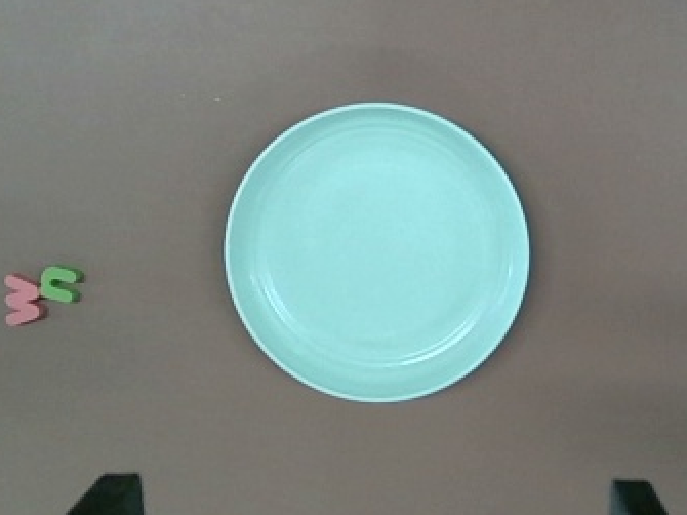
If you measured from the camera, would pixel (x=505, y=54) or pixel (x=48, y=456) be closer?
Pixel (x=505, y=54)
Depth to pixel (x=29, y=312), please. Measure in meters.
0.588 m
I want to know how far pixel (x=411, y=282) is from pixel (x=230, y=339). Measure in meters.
0.135 m
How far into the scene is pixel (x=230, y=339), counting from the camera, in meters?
0.573 m
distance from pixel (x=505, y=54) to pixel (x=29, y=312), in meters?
0.376 m
